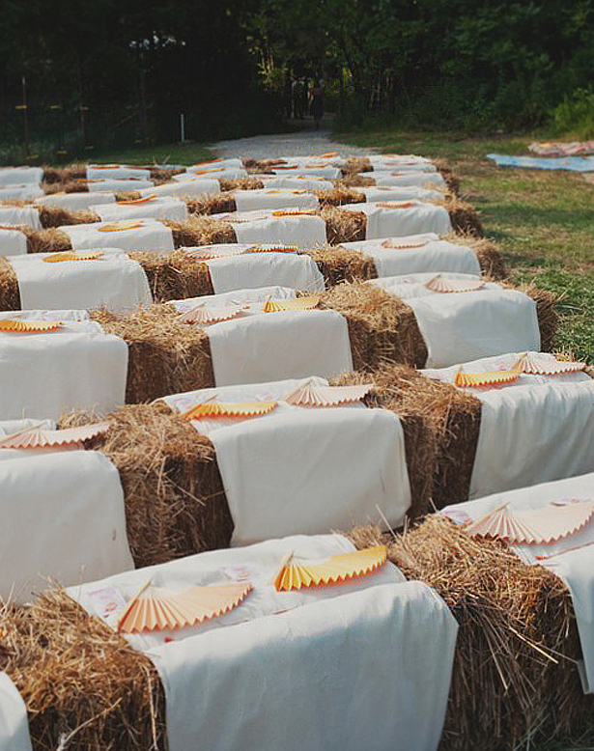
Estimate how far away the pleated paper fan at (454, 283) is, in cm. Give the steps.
Edges: (424, 284), (485, 284)
Actual size ≈ 27.3 cm
Size in pixels = 485 - 424 = 61 px
Focal length ≈ 970 px
Depth = focal length * actual size / size in pixels = 970 * 27.3 / 61 = 434.1 cm
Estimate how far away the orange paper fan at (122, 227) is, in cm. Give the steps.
Edges: (97, 228), (143, 226)
Actual size ≈ 25.7 cm
Size in pixels = sqrt((143 - 97)^2 + (228 - 226)^2) = 46 px
Depth = focal length * actual size / size in pixels = 970 * 25.7 / 46 = 541.9 cm
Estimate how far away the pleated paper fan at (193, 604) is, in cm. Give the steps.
Edges: (117, 631), (252, 585)
Actual size ≈ 29.4 cm
Size in pixels = sqrt((252 - 117)^2 + (631 - 585)^2) = 143 px
Depth = focal length * actual size / size in pixels = 970 * 29.4 / 143 = 199.4 cm
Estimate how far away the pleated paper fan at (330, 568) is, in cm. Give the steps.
Edges: (277, 575), (385, 563)
Actual size ≈ 24.5 cm
Size in pixels = sqrt((385 - 277)^2 + (575 - 563)^2) = 109 px
Depth = focal length * actual size / size in pixels = 970 * 24.5 / 109 = 218.0 cm
